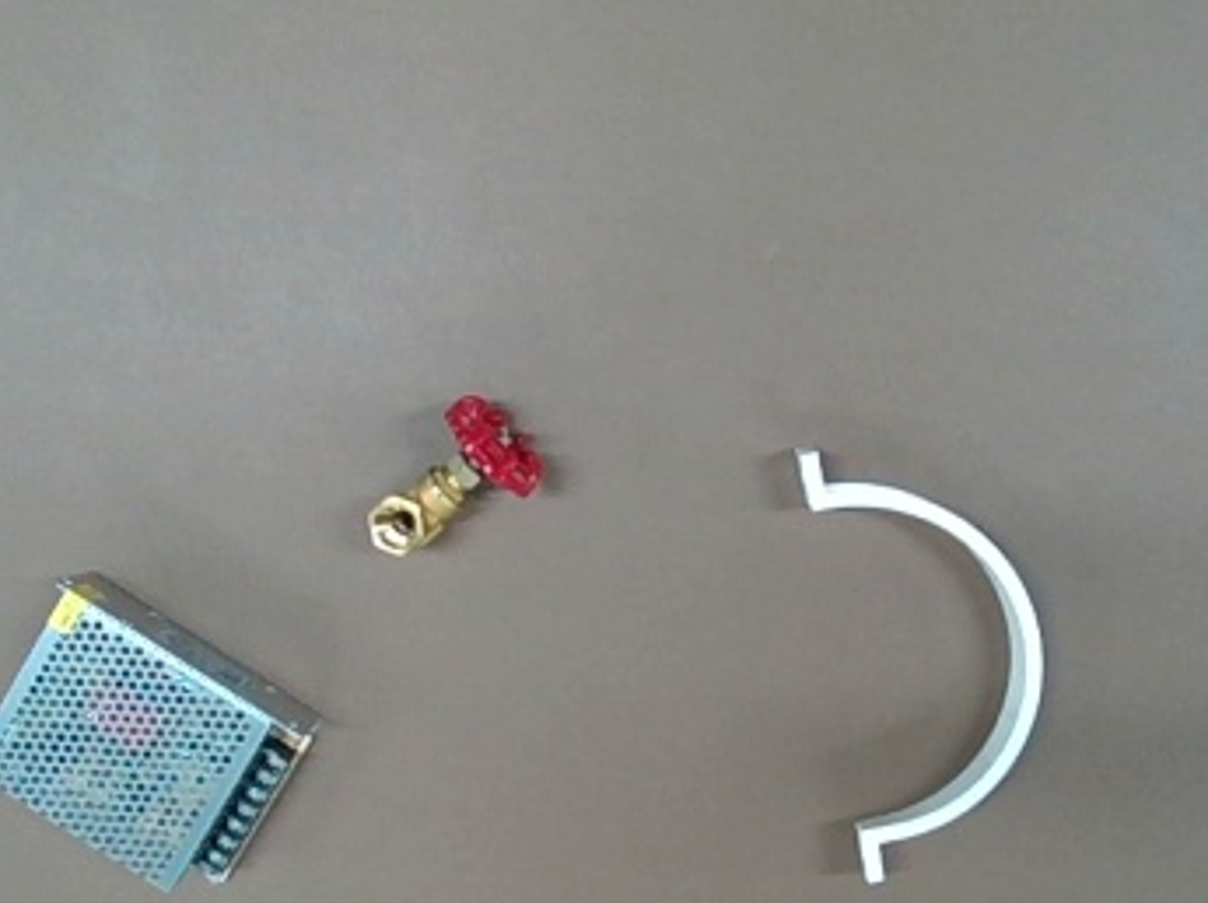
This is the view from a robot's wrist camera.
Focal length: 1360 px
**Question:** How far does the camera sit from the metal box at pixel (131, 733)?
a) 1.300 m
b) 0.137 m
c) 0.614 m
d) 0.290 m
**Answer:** c) 0.614 m

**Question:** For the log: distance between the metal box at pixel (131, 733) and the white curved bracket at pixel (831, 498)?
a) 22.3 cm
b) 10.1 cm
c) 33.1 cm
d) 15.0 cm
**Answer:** c) 33.1 cm

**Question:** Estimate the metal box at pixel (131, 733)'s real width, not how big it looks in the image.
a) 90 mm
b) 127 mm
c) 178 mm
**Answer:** b) 127 mm

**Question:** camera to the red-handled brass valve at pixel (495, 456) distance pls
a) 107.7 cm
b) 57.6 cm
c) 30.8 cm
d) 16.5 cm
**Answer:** b) 57.6 cm

